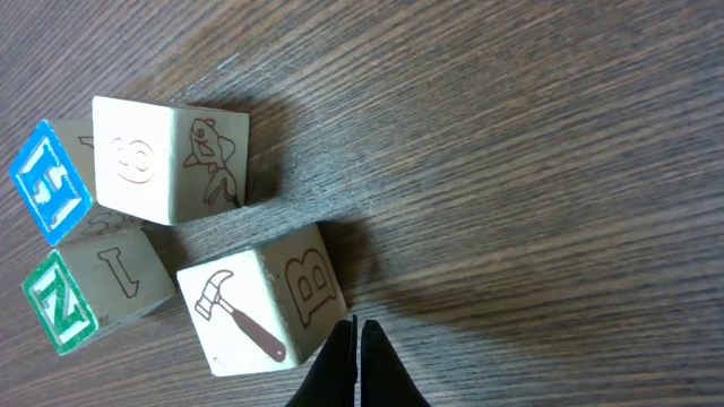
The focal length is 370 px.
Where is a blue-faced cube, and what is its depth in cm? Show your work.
Location: (51, 167)
Edges: (38, 125), (93, 234)
Size in pixels = sqrt((93 - 38)**2 + (234 - 125)**2) = 122 px
Real size ~ 3.6 cm
Distance from the camera = focal length * real size / size in pixels = 370 * 3.6 / 122 = 10.9 cm
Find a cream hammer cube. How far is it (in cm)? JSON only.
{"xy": [263, 294], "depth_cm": 8.5}
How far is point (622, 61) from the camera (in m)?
0.08
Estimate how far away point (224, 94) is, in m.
0.12
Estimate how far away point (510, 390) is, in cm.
9.7
